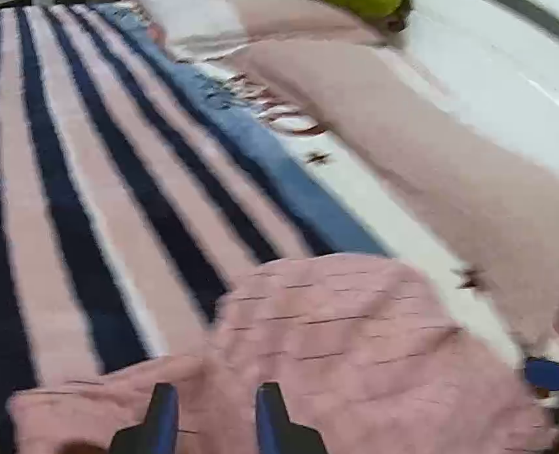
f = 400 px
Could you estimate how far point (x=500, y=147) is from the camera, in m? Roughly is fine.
Somewhere near 0.59 m.

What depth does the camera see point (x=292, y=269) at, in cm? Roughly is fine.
Estimated at 24 cm.

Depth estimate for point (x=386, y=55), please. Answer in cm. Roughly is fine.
Roughly 79 cm from the viewpoint.

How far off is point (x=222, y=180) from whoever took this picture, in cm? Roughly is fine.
Point (x=222, y=180) sits about 39 cm away.

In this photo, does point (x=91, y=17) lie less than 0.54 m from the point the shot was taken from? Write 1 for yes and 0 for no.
0

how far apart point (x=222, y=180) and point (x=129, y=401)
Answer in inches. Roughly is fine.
Approximately 11 in.

